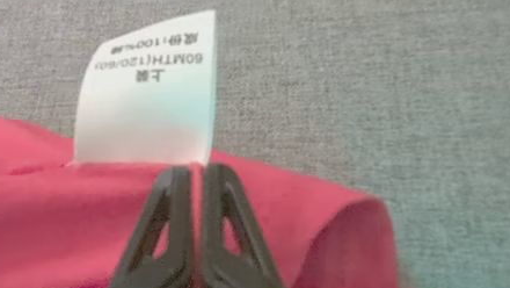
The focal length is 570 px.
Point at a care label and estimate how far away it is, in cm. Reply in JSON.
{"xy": [145, 110], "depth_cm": 10.9}
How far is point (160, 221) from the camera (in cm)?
9.1
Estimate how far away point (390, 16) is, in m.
0.16
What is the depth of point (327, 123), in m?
0.15
